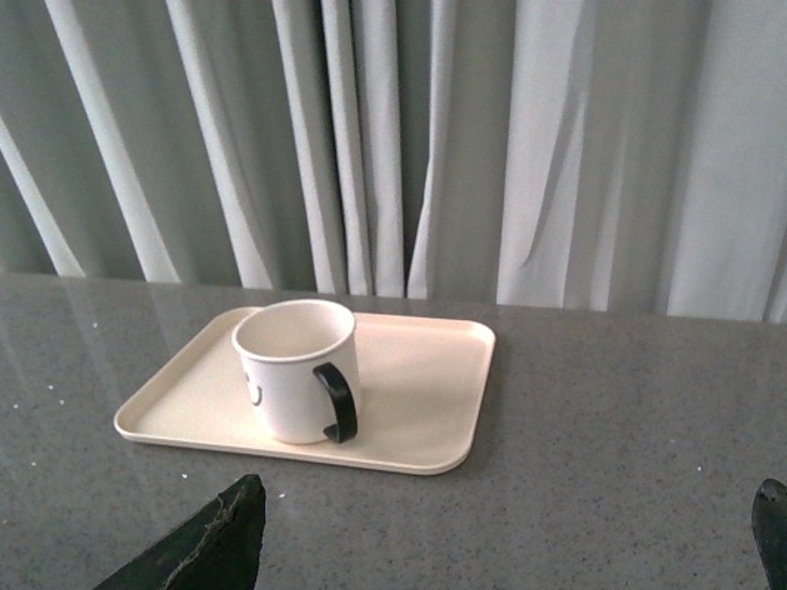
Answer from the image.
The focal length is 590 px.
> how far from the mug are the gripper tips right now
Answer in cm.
~43.9 centimetres
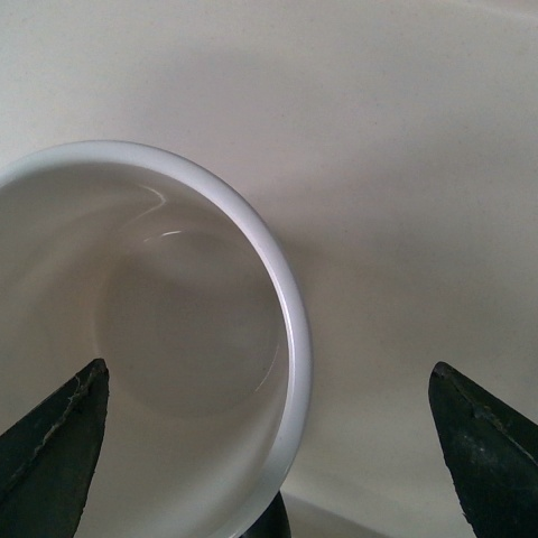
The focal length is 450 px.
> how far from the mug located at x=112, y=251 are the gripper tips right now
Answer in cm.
~9.9 centimetres
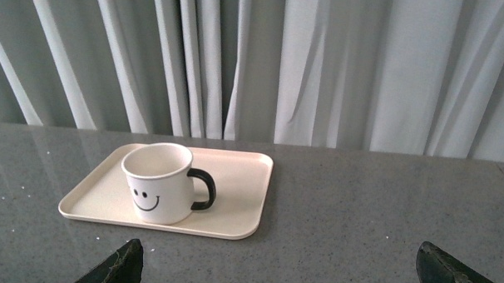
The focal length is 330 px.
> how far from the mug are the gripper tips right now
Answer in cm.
~34.7 centimetres
